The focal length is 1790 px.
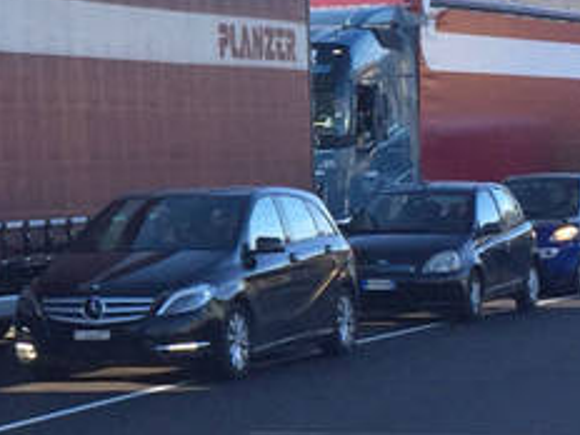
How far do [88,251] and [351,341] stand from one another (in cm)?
286

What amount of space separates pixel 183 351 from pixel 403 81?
11523 millimetres

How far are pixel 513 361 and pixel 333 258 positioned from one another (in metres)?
2.02

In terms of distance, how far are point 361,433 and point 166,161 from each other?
7805mm

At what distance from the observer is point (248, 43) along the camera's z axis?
2076 cm

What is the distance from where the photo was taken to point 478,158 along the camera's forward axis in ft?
90.3

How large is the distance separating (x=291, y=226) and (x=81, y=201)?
7.85ft

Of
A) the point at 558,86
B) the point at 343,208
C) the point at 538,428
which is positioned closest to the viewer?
the point at 538,428

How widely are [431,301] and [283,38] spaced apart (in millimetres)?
3976

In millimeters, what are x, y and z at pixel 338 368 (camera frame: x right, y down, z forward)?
(433, 1341, 15949)

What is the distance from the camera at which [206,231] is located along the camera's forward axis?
15.8m

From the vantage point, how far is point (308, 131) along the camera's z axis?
22286 millimetres

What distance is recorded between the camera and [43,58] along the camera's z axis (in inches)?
674

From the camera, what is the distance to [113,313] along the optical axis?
14.6 m

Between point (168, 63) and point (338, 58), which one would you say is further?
point (338, 58)

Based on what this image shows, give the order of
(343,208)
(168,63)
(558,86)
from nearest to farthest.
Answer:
(168,63) → (343,208) → (558,86)

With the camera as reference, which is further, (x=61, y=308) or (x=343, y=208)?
(x=343, y=208)

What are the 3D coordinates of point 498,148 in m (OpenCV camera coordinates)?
(3.31, -1.09, 28.32)

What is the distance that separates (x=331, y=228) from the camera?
686 inches

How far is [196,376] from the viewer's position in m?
15.4

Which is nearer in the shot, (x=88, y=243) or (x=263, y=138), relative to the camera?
(x=88, y=243)

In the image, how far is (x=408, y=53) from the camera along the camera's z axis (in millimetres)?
25466

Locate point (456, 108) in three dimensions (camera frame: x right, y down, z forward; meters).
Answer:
(2.49, -1.63, 26.69)
